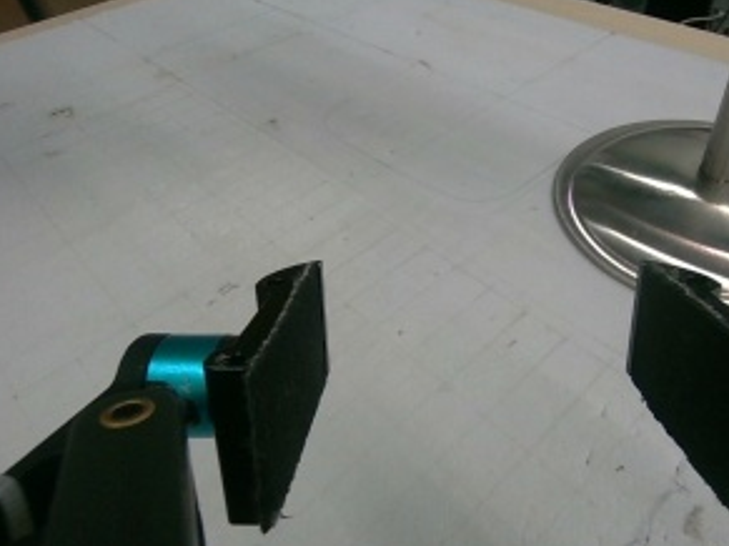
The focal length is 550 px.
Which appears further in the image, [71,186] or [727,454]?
[71,186]

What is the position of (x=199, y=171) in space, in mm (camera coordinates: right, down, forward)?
(-94, -58, 325)

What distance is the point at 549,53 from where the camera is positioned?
378 mm

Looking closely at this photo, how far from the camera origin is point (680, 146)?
272 mm

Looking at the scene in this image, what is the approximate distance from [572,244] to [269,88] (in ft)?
0.810

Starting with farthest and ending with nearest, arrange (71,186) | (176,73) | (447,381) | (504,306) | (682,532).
1. (176,73)
2. (71,186)
3. (504,306)
4. (447,381)
5. (682,532)

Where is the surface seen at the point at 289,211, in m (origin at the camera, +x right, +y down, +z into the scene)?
(-0.038, -0.032, 0.287)

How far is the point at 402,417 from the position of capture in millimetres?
193

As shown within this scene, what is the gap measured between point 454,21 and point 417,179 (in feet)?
0.717

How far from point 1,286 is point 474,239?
0.225m

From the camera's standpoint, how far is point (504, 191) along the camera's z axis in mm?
276

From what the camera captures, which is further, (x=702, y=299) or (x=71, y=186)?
(x=71, y=186)

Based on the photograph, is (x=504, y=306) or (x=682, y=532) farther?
(x=504, y=306)

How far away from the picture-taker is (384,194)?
0.287 m

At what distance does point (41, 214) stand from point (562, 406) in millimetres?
287

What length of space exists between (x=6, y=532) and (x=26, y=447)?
0.557 ft

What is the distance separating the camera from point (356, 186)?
295 millimetres

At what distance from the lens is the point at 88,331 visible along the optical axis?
246 millimetres

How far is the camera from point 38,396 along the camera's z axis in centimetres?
22.5

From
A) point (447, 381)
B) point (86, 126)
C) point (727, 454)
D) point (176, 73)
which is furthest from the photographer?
point (176, 73)

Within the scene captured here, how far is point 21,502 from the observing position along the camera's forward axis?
66mm

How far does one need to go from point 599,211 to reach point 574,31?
22.3cm

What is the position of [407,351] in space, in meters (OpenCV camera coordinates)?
(0.017, 0.031, 0.214)
